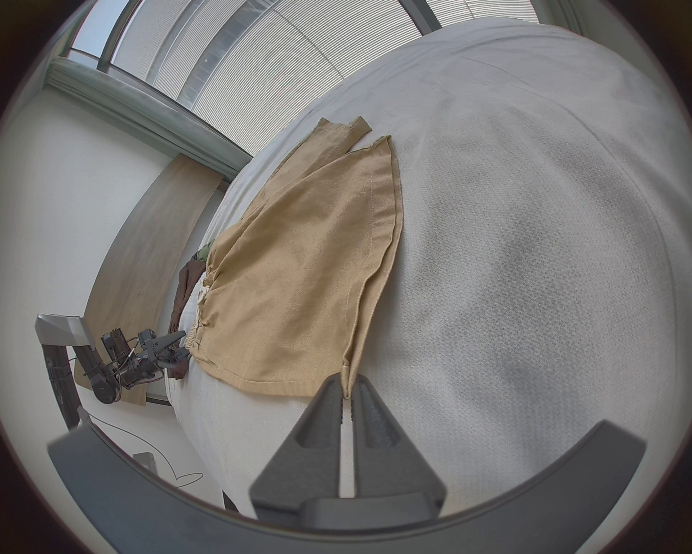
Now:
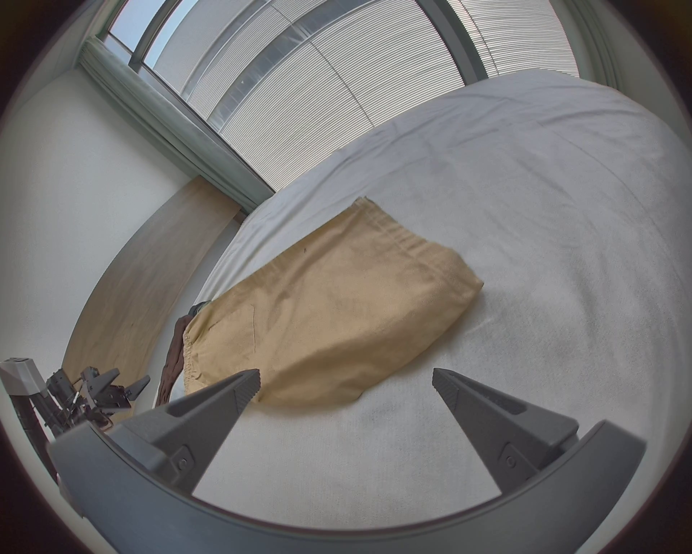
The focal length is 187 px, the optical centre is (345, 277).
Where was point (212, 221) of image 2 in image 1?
[199, 192]
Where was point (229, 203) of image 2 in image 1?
[212, 174]
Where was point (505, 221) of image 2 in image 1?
[394, 110]
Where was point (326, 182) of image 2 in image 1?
[294, 132]
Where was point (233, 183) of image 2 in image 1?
[213, 155]
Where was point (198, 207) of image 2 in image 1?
[184, 182]
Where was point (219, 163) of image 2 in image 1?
[198, 138]
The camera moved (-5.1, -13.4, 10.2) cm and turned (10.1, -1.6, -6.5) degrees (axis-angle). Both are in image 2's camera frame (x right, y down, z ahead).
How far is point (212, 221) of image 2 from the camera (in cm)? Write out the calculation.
Same point in image 1: (199, 192)
Lens distortion: too large to triangulate
Depth by eye ≈ 99.2 cm
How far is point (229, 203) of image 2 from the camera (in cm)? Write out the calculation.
Same point in image 1: (212, 174)
Lens distortion: too large to triangulate
Depth by eye ≈ 110.9 cm
